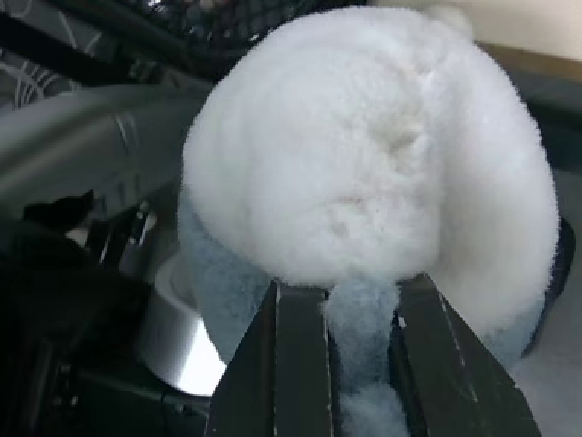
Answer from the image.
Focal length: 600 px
<question>Does the fluffy white toy seen at (366, 145) fit in 8.6 cm of space side to side?
a) No
b) Yes</question>
<answer>b</answer>
<question>How far from the camera would you say the fluffy white toy seen at (366, 145) is?
a) 8.7 cm
b) 4.1 cm</question>
<answer>a</answer>
